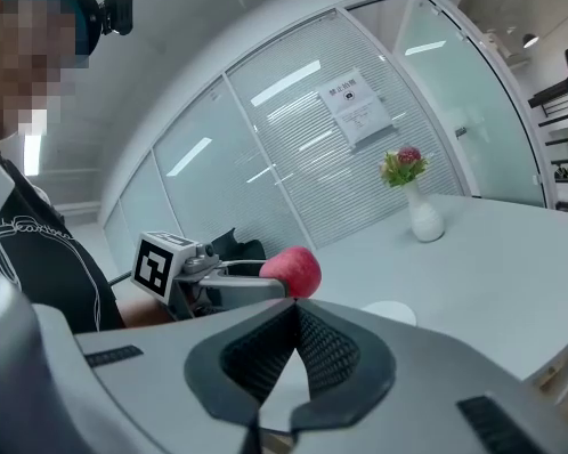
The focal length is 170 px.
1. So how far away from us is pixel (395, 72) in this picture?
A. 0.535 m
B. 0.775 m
B
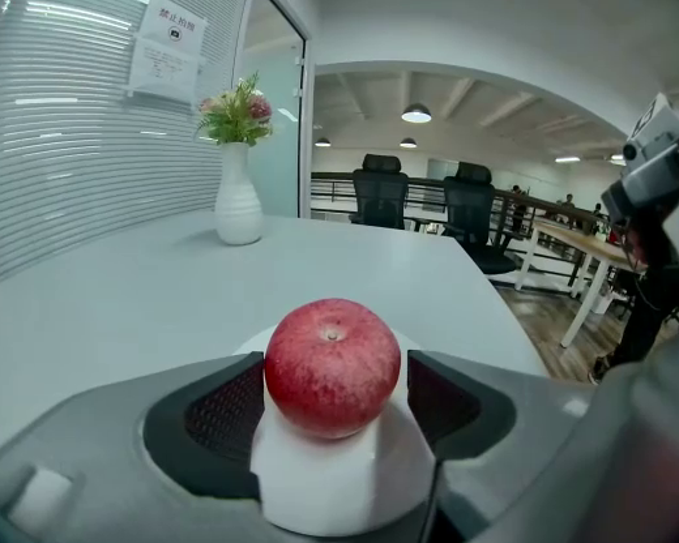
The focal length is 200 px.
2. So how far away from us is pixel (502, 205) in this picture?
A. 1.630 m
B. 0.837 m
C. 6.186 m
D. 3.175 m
A
